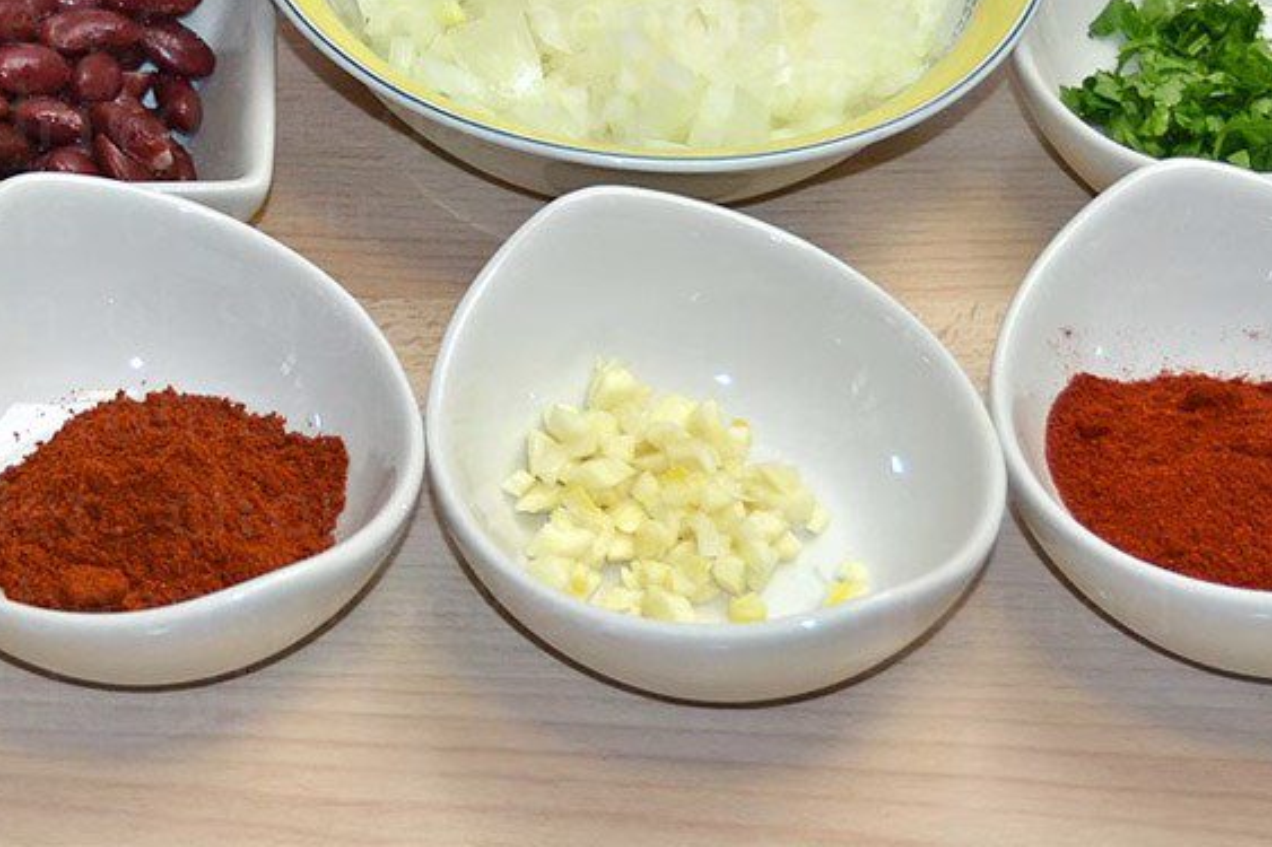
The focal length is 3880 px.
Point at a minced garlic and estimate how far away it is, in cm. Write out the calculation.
Location: (660, 504)
Opposite edges: (525, 455), (868, 581)
Span in pixels = √((868 - 525)² + (581 - 455)²) = 365 px
Real span ≈ 6.9 cm
Depth = focal length · real span / span in pixels = 3880 · 6.9 / 365 = 73.3 cm
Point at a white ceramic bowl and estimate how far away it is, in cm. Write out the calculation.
Location: (762, 373)
Opposite edges: (468, 292), (974, 572)
Span in pixels = √((974 - 468)² + (572 - 292)²) = 578 px
Real span ≈ 11.1 cm
Depth = focal length · real span / span in pixels = 3880 · 11.1 / 578 = 74.5 cm
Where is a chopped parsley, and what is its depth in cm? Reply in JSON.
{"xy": [1236, 89], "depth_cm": 81.0}
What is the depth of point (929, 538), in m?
0.73
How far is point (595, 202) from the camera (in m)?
0.75
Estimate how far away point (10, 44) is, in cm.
78.6
